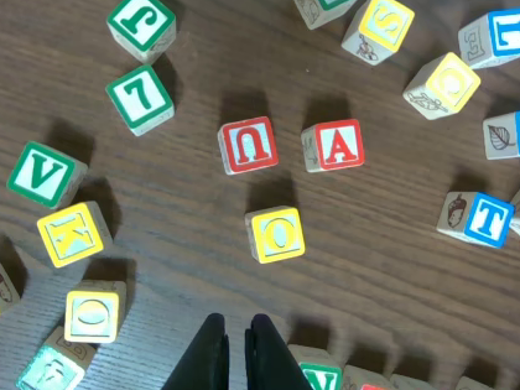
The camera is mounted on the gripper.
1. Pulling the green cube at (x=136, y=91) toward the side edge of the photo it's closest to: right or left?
left
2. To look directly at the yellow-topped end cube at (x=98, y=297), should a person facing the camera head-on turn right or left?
right
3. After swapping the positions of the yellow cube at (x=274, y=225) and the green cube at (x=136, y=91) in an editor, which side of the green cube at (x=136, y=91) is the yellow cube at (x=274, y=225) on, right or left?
left
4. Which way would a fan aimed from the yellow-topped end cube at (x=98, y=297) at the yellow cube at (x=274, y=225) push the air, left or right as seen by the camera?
right
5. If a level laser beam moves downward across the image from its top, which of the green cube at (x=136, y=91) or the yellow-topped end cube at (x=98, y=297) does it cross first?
the green cube
